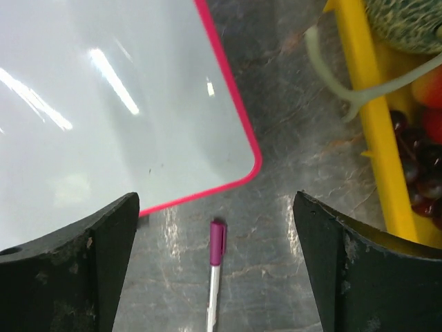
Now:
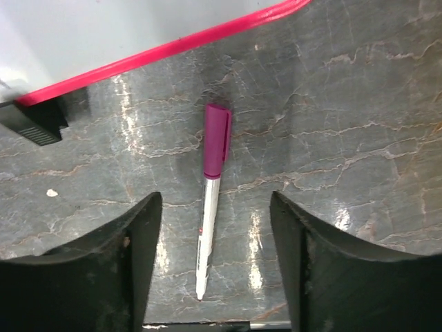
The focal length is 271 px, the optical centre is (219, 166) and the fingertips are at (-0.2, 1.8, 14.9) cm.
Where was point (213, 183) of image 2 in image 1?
[215, 269]
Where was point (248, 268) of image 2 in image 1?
out of view
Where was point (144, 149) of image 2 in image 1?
[176, 246]
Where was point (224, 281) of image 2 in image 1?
out of view
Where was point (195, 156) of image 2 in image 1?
[205, 251]
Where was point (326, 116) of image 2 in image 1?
[281, 229]
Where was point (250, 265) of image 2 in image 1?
out of view
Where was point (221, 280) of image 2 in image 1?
out of view
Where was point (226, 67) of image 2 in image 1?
[221, 202]
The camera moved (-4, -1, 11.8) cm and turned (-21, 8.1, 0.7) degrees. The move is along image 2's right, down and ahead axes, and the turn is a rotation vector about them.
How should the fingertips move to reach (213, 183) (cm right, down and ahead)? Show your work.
In image 1: (215, 269)
Lens distortion: small
Corrected for the turn = (215, 269) rotated by (21, -8.1, -0.7) degrees = (178, 166)
Disparity in x = 178 - 213 = -35 px
Pixels from centre = 178 - 219 = -41 px
Depth = (focal length × move right - pixels from centre × move ahead) / disparity = (271 × (-4) - (-41) × 11.8) / (-35) = (-1084 - (-483.8)) / (-35) = -600.2 / (-35) = 17.1 cm
Right of the camera = (x - centre x) × depth / focal length = (213 - 219) × 17.1 / 271 = -0.4 cm
Down from the camera = (y - centre y) × depth / focal length = (183 - 166) × 17.1 / 271 = 1.1 cm
Offset = (right, down, depth) - fingertips = (-0.4, 1.1, 17.1) - (-0.2, 1.8, 14.9) = (-0.2, -0.7, 2.2) cm
Between the fingers? no
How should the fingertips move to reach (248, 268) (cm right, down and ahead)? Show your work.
In image 1: out of view, so can't triangulate
Depth ≈ 21.4 cm
Right of the camera = (x - centre x) × depth / focal length = (248 - 219) × 21.4 / 271 = 2.3 cm
Down from the camera = (y - centre y) × depth / focal length = (268 - 166) × 21.4 / 271 = 8.1 cm
Offset = (right, down, depth) - fingertips = (2.3, 8.1, 21.4) - (-0.2, 1.8, 14.9) = (2.5, 6.3, 6.5) cm
Between the fingers? no
